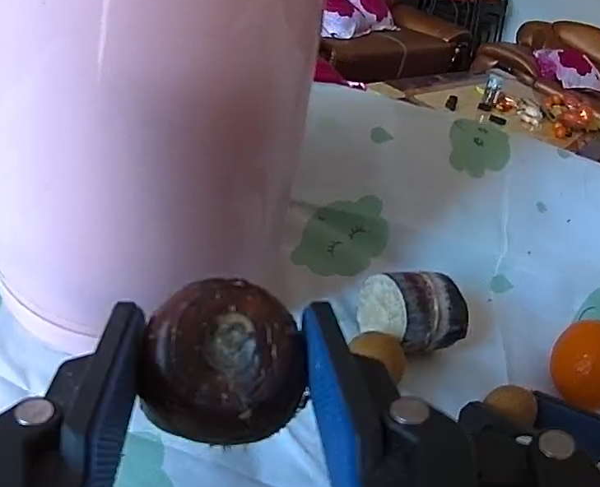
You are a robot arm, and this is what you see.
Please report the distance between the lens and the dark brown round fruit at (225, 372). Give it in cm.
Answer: 10.5 cm
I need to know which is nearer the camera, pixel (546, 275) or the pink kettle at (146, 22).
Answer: The pink kettle at (146, 22)
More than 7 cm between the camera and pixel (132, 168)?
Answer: Yes
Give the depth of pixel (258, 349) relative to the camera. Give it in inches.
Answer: 4.3 in
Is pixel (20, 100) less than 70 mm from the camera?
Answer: No
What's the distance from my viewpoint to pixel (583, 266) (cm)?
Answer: 29.6 cm
